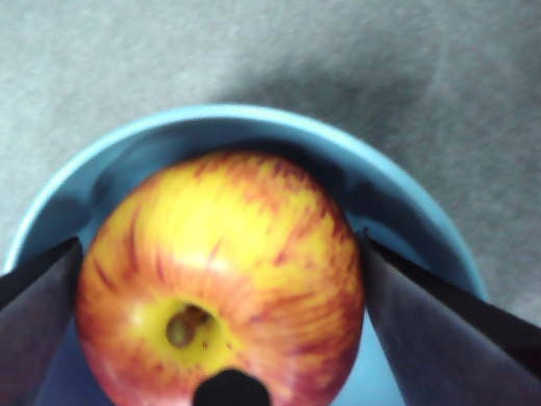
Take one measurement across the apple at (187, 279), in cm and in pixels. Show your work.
Actual span ≈ 6.7 cm
Opposite edges: (79, 279), (361, 279)
Span in the image = 361 - 79 = 282 px
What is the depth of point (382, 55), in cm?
15.1
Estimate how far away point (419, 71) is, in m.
0.149
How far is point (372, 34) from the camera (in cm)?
15.1
